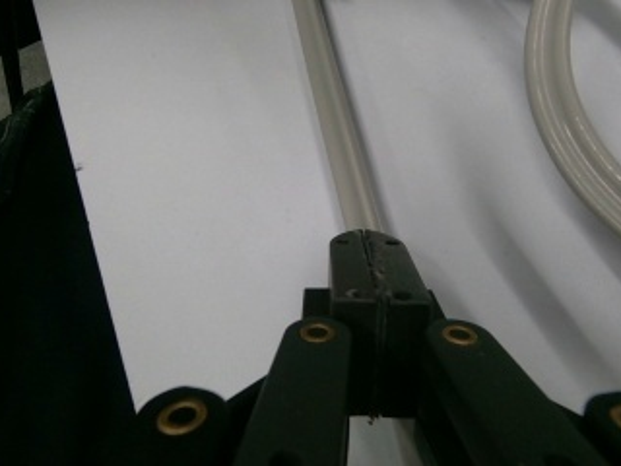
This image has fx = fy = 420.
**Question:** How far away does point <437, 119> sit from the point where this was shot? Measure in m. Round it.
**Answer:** ~0.14 metres

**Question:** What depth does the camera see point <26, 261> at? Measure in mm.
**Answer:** ~249 millimetres

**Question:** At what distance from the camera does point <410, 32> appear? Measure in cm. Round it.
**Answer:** ~17 centimetres

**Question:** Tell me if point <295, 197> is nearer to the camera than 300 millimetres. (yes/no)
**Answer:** yes

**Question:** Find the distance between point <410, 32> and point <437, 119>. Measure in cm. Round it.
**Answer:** ~5 centimetres

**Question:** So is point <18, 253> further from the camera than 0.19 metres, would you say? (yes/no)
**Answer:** yes

